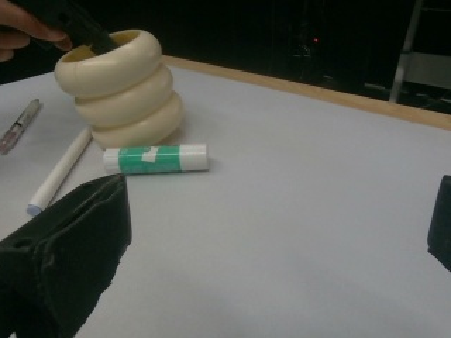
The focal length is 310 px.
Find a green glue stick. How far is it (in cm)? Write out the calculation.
Location: (165, 158)
Endpoints: (105, 162), (206, 156)
Span in the image = √((206 - 105)² + (162 - 156)²) = 101 px
Real span ≈ 9.4 cm
Depth = focal length · real span / span in the image = 310 · 9.4 / 101 = 28.9 cm
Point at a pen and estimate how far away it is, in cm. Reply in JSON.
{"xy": [6, 144], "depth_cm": 33.7}
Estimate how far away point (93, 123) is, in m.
0.29
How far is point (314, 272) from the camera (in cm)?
20.3
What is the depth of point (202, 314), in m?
0.18
